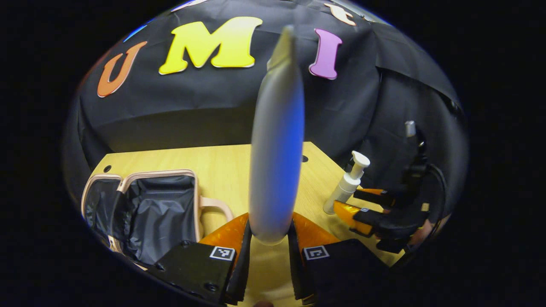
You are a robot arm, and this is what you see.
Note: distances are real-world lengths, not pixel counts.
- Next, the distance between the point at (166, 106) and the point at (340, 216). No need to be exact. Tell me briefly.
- Straight line: 0.59 meters.
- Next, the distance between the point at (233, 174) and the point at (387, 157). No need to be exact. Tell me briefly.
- Straight line: 0.78 meters.
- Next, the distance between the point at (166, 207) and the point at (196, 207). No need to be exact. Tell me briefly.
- Straight line: 0.11 meters.
